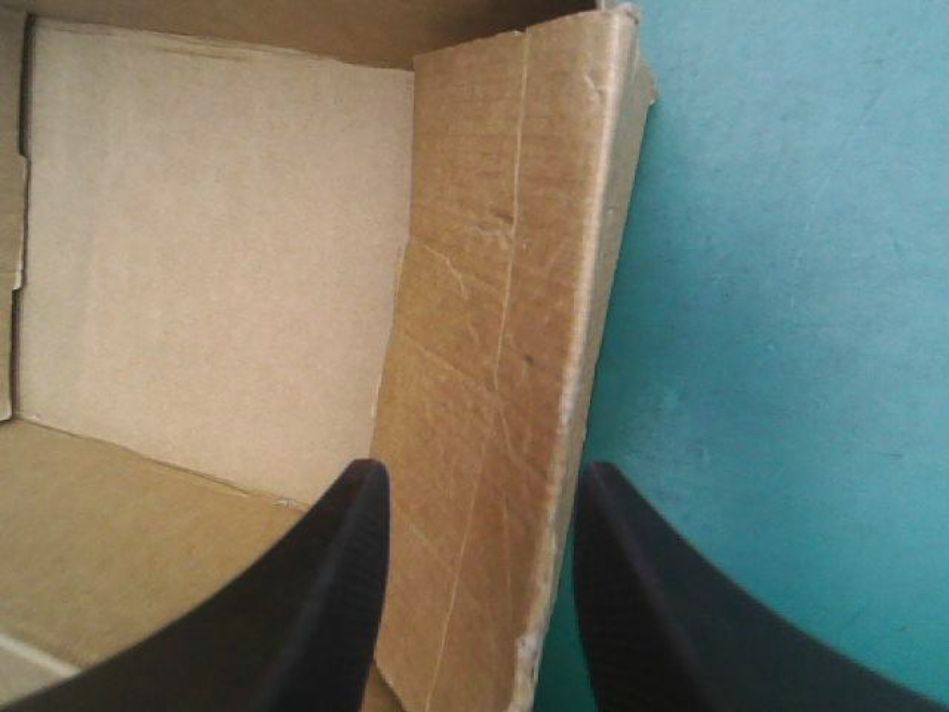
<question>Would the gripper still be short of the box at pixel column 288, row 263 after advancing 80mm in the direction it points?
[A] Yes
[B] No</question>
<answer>[A] Yes</answer>
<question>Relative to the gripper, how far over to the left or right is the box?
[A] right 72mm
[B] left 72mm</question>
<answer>[B] left 72mm</answer>
